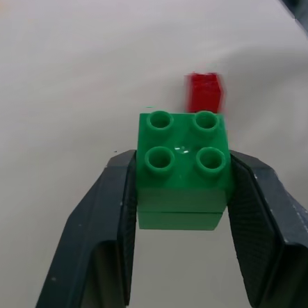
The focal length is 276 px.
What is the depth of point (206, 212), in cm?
9.9
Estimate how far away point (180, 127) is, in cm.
9.8
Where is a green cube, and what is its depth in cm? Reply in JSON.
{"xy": [183, 166], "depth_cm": 8.9}
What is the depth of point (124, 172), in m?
0.08
